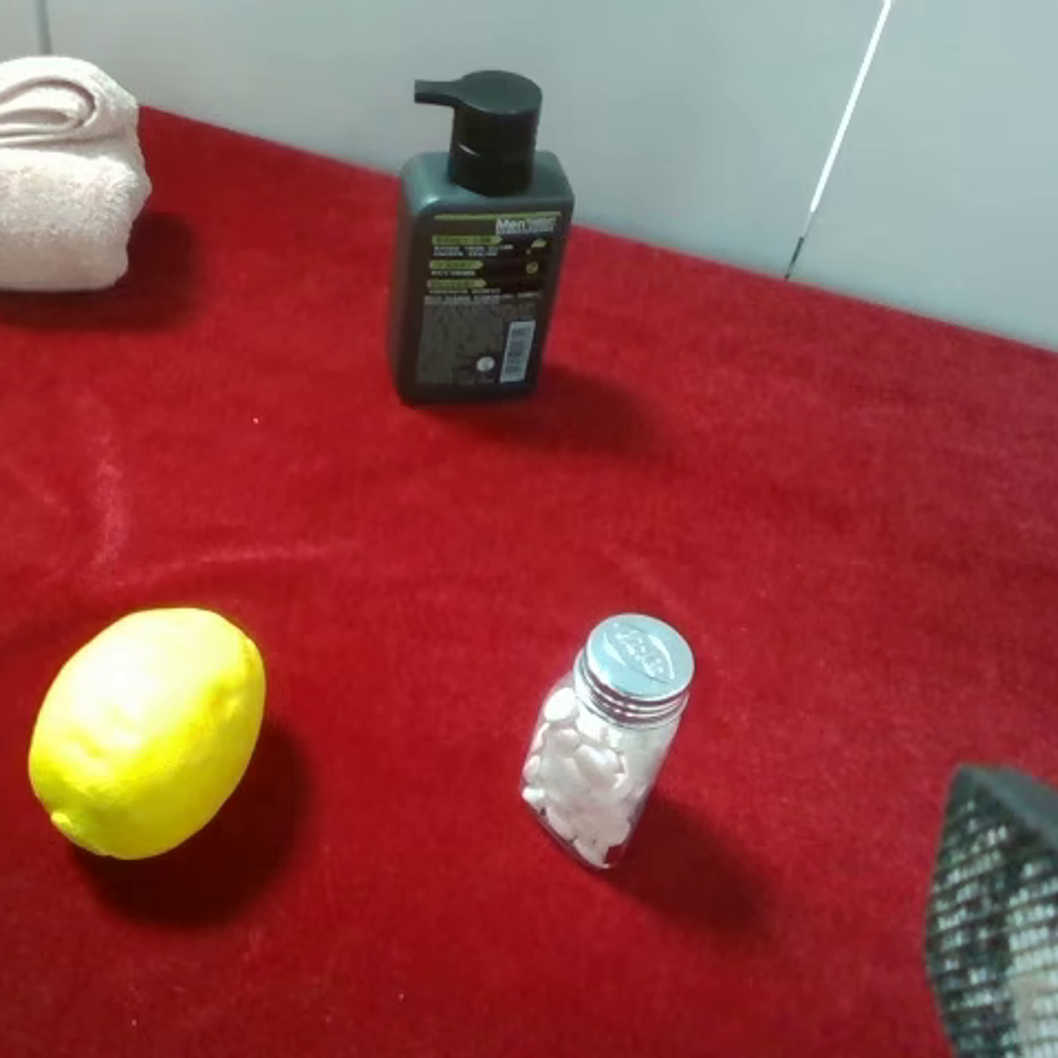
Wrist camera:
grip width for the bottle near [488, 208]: 6.5 centimeters.
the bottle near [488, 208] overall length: 13.6 centimeters.
